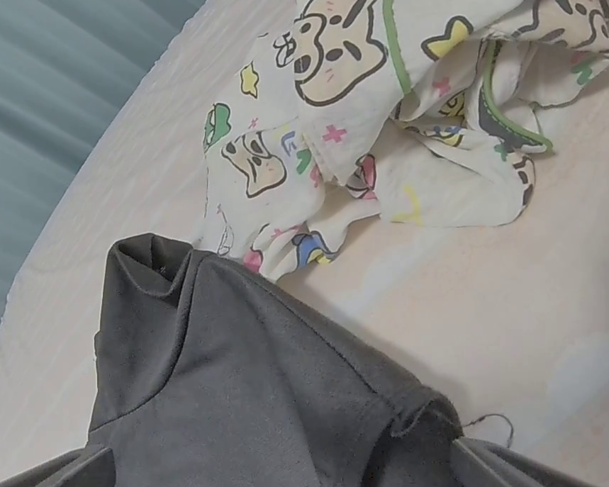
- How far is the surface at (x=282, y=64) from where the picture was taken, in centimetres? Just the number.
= 17.3
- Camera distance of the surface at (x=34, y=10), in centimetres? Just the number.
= 96.7
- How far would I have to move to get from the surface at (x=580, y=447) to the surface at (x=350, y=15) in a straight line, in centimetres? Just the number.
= 15.8
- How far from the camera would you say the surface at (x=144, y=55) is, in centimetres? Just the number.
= 121.8
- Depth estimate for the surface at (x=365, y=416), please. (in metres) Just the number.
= 0.106
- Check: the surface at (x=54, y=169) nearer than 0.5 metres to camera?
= No
